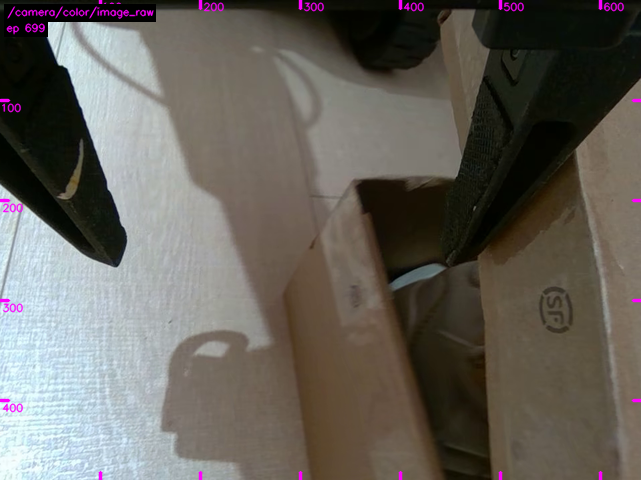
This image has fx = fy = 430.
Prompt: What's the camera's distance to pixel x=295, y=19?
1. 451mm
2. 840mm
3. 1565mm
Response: 1.

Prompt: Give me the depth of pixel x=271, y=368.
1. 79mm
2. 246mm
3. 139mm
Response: 2.

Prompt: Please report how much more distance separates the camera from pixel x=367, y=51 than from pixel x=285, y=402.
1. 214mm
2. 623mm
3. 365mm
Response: 1.

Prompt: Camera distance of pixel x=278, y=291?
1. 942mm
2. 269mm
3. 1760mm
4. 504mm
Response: 2.

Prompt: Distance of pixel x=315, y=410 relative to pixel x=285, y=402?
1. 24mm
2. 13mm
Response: 1.

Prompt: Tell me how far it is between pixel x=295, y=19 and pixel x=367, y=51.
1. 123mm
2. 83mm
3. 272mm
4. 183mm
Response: 2.

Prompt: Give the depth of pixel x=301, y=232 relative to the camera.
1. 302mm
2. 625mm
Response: 1.

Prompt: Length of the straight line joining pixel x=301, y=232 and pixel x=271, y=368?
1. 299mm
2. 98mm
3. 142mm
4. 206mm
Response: 2.

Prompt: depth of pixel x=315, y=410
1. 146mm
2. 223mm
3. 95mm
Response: 2.

